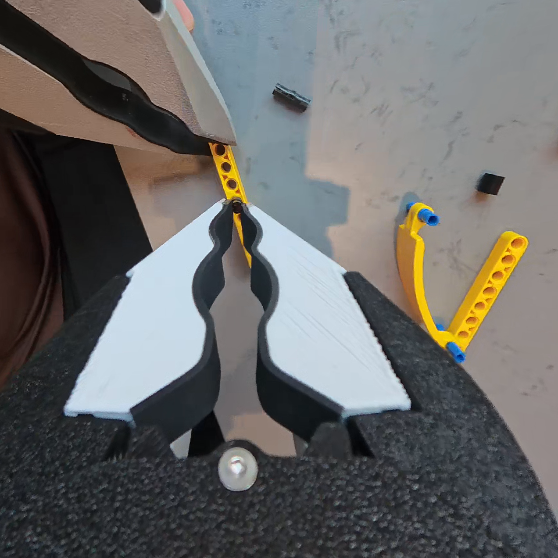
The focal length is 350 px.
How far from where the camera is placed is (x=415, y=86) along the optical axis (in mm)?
145

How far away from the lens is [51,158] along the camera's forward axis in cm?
25.3

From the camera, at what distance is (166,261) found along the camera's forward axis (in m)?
0.097

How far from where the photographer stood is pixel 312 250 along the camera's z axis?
10.8cm

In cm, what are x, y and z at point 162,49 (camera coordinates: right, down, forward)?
(-3.5, -6.9, 9.4)

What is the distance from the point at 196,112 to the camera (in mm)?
117

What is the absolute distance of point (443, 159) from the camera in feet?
0.516

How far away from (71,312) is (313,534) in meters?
0.306

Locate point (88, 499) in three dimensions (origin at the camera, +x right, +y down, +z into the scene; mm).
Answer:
(-26, 29, 49)

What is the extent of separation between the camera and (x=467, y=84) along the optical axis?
0.145 metres

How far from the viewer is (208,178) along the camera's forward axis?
16.1 cm

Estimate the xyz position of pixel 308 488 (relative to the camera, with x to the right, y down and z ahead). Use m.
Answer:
(0.003, 0.028, 0.054)

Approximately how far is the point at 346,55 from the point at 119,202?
0.688 ft

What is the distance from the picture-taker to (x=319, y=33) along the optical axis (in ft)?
0.448
